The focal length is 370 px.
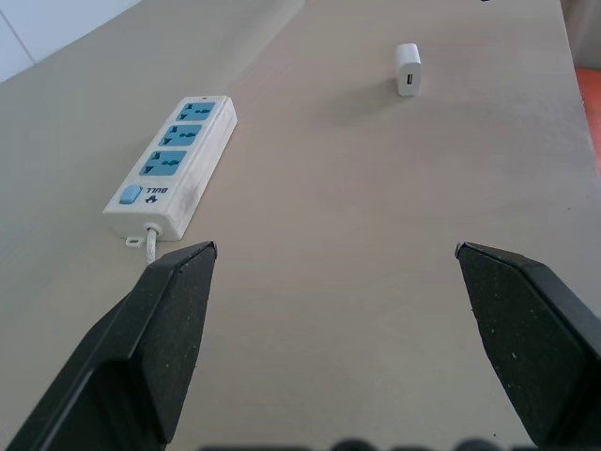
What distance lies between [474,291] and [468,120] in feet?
1.036

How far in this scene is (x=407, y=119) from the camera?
0.372 metres

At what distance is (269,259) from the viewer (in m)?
0.272

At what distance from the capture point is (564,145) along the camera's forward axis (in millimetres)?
324

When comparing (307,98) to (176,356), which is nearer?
(176,356)

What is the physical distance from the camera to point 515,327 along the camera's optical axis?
7.6 cm

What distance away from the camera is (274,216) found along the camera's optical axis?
0.301m

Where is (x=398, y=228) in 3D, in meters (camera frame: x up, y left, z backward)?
(-0.001, -0.073, -0.278)

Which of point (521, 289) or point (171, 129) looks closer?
point (521, 289)

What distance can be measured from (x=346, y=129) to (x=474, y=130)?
0.400 feet

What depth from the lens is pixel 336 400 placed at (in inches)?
7.93

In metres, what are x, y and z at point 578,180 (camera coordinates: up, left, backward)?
(0.037, -0.223, -0.294)

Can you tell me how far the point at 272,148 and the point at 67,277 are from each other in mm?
207

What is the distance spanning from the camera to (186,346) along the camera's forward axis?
3.08 inches

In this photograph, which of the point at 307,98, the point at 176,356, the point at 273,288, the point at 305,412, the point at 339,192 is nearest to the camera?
the point at 176,356

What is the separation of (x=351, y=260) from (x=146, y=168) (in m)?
0.185

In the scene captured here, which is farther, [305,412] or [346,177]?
[346,177]

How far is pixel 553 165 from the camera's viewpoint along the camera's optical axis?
1.009 feet

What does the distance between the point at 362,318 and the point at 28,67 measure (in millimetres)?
677

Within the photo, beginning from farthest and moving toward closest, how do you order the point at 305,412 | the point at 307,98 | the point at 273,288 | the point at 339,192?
the point at 307,98
the point at 339,192
the point at 273,288
the point at 305,412

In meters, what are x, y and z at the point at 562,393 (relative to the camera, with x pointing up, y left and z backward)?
(-0.029, -0.045, -0.063)

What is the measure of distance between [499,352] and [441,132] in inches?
12.15

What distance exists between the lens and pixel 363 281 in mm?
250
